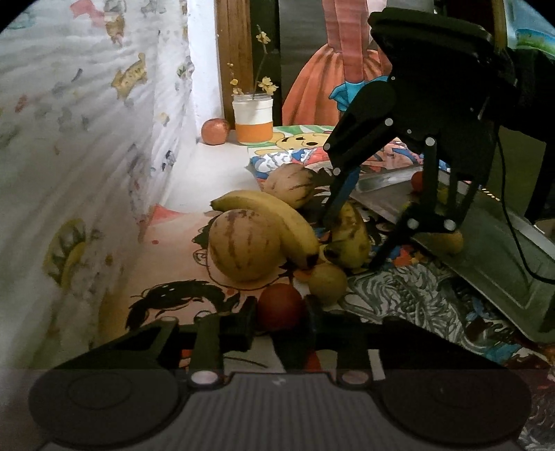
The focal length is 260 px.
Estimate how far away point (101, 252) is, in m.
0.11
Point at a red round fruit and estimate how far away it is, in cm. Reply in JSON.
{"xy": [280, 309], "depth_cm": 14.3}
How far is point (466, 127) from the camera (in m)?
0.14
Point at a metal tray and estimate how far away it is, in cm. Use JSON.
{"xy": [490, 263], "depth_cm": 19.2}
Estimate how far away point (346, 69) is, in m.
0.69
